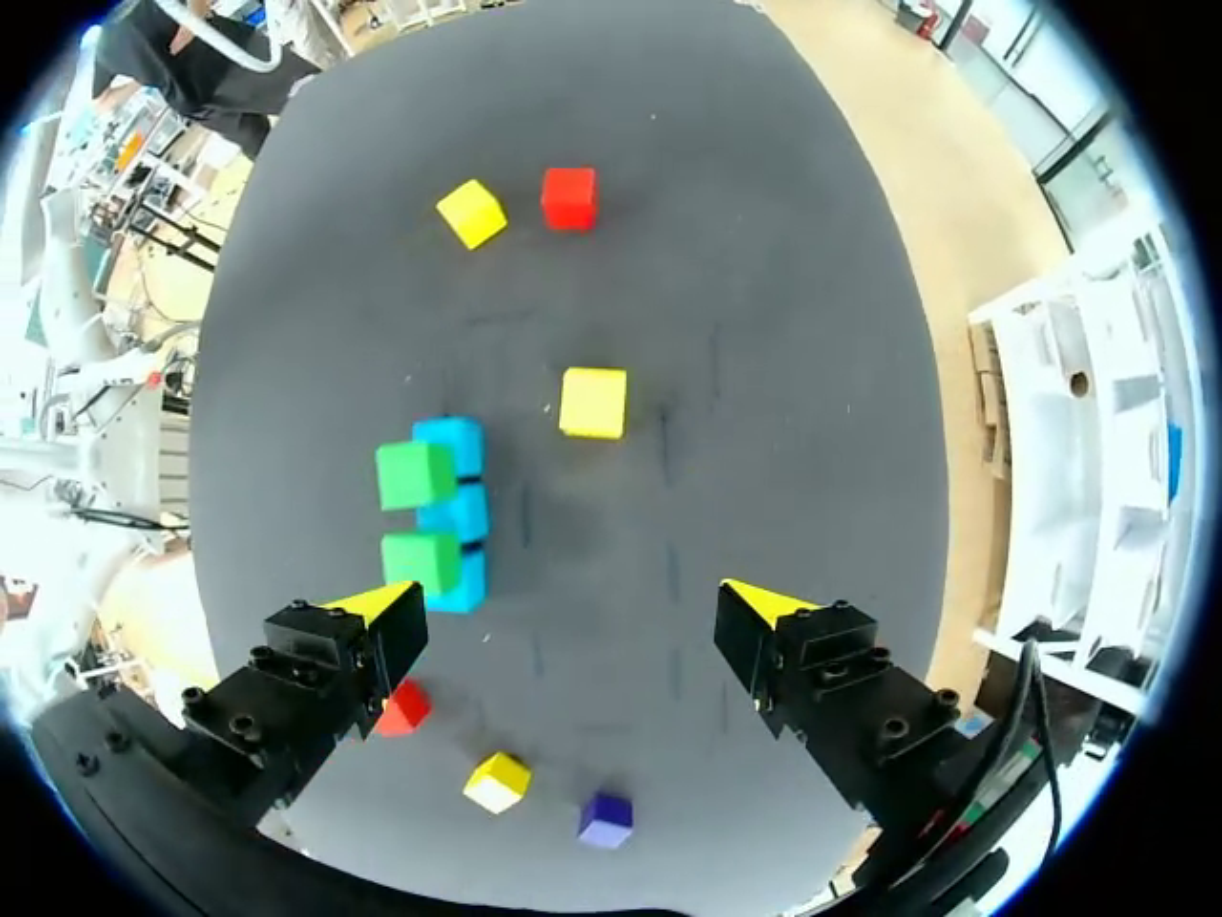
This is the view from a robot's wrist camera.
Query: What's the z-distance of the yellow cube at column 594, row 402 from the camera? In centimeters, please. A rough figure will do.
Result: 20 centimeters.
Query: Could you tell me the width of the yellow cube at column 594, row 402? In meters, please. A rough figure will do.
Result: 0.03 meters.
